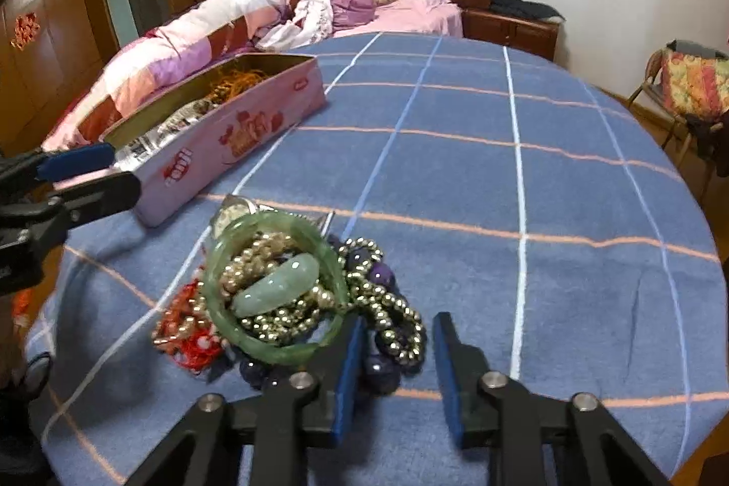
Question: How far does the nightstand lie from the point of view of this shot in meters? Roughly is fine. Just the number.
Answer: 1.21

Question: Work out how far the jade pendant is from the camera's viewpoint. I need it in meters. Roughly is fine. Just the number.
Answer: 0.12

